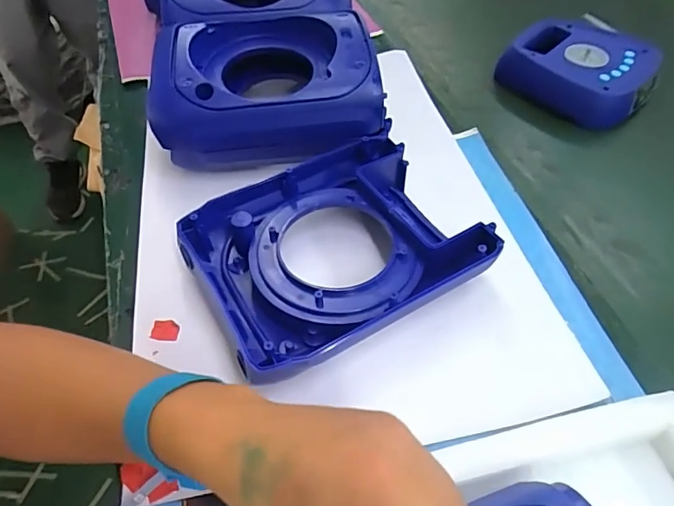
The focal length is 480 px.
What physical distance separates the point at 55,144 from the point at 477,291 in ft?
4.674

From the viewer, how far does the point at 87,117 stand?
0.950 metres

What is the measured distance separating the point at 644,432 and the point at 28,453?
0.392m

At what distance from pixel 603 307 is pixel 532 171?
0.194 m

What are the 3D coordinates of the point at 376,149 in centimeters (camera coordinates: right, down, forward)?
(3.9, -10.1, 47.2)

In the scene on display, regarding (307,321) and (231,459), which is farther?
(307,321)

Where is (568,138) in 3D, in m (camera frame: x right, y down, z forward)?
(0.283, -0.140, 0.588)

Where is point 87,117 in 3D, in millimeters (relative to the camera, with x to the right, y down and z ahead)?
(-489, -266, 948)

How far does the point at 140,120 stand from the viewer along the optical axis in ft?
1.927

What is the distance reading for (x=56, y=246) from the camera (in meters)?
1.417

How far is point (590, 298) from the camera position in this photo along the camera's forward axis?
16.59 inches

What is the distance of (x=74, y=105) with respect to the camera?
1.800m

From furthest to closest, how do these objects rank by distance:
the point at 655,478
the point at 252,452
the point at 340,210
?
the point at 340,210 → the point at 655,478 → the point at 252,452

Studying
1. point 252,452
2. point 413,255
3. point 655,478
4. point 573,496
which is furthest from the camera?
point 413,255

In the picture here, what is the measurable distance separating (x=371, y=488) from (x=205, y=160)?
0.368 meters

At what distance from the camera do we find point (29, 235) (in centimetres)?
143.4

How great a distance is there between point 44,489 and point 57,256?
0.643 m

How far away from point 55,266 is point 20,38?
23.54 inches

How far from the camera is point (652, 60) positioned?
24.67 inches

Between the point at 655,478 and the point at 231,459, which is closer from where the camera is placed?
the point at 231,459

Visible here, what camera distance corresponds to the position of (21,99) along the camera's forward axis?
1.301 meters

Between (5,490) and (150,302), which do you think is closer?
(150,302)

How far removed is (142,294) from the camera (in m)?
0.419
